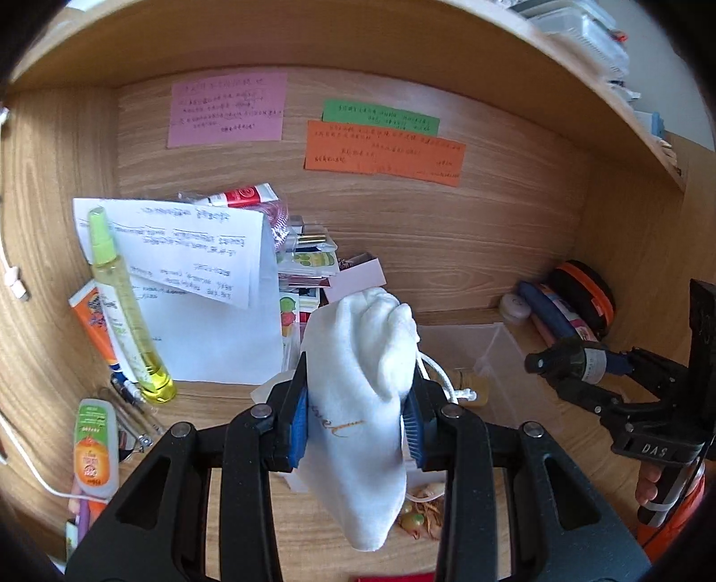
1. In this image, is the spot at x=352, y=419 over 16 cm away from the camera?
No.
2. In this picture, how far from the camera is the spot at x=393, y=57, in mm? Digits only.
187
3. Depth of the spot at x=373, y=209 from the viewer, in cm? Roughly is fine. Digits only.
35
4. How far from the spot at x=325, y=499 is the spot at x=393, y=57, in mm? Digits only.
314
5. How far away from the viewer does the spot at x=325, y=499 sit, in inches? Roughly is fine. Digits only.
3
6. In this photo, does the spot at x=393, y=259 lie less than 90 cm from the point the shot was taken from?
Yes.
